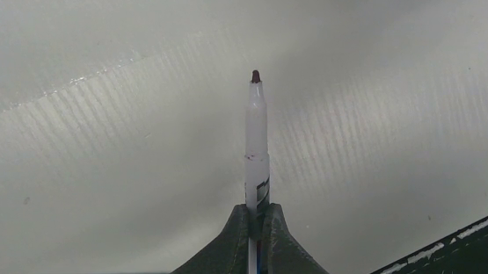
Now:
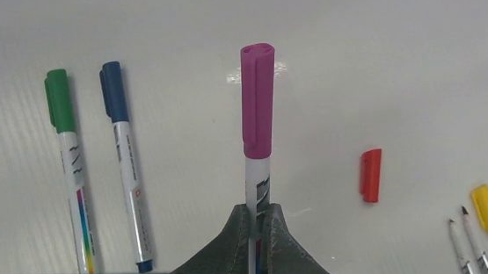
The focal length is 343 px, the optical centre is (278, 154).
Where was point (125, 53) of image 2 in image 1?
out of view
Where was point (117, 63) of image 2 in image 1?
out of view
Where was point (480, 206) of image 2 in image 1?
out of view
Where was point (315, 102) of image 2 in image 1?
out of view
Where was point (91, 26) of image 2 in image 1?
out of view
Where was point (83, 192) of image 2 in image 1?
out of view
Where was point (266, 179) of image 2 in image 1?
moved
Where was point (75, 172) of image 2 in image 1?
out of view
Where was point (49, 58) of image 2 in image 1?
out of view
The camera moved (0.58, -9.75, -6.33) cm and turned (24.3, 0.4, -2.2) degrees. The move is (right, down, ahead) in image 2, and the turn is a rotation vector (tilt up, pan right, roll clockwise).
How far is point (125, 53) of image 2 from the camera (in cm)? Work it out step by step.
Same point in image 1: out of view, so can't triangulate
Depth ~ 24.1 cm
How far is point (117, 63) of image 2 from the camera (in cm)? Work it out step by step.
Same point in image 1: out of view, so can't triangulate
Depth ~ 23.1 cm
